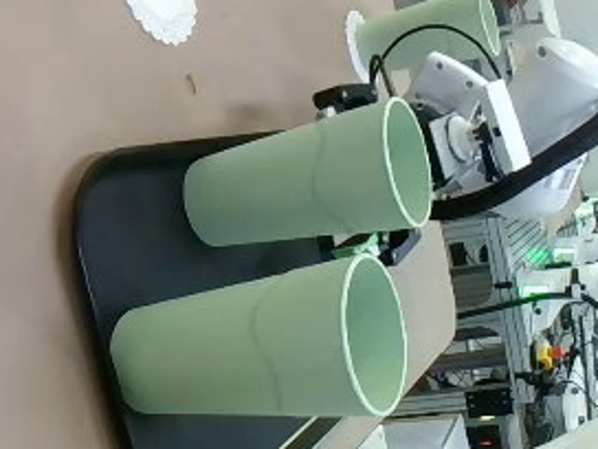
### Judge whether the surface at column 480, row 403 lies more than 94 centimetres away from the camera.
Yes.

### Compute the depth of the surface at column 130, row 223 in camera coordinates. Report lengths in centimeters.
About 49.6 centimetres.

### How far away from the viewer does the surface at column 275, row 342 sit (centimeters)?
About 39.8 centimetres.

